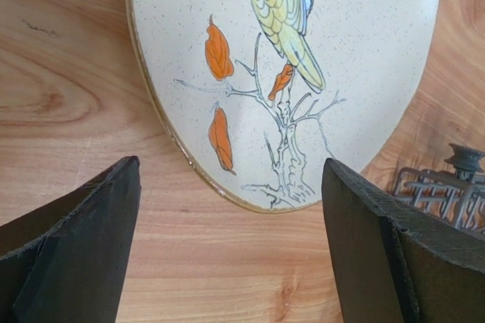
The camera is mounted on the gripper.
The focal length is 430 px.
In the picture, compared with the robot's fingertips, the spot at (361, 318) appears lower.
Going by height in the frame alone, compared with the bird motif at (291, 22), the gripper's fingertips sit lower.
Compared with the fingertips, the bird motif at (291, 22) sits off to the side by 1.2 inches to the right.
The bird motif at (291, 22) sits 8.5 inches from the camera.
